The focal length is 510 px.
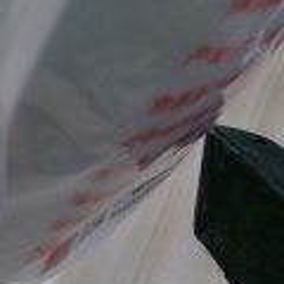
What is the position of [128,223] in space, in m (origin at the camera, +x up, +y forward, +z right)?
(-0.034, 0.217, -0.006)

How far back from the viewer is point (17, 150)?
2.97 inches

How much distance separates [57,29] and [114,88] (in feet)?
0.041

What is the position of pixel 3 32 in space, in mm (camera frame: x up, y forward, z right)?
(15, 66, -18)

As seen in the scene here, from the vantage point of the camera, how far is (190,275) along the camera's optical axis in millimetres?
214

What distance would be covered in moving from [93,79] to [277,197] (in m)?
0.039

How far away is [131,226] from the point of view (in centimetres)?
21.7

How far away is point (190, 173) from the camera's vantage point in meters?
0.248

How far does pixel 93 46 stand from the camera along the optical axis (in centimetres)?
6.4

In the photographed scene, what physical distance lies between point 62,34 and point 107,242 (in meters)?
0.155

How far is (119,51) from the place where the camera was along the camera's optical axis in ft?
0.216

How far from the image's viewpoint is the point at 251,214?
0.318ft

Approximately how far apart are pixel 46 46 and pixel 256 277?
0.058 meters

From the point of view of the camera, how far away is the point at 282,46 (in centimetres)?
34.2

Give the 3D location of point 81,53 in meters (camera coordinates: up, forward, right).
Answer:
(0.011, 0.065, -0.008)

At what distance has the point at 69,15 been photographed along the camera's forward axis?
0.061m
